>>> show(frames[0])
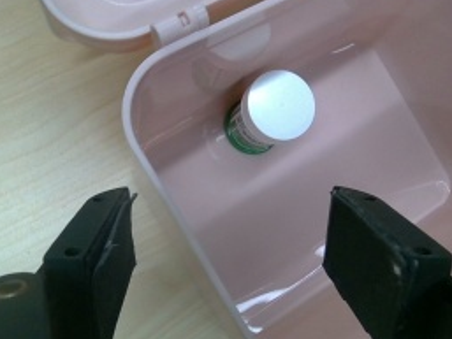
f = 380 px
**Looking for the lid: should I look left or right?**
left

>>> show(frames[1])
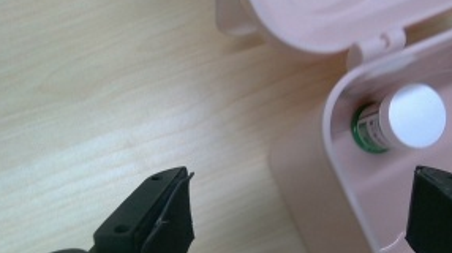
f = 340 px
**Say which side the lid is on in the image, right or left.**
right

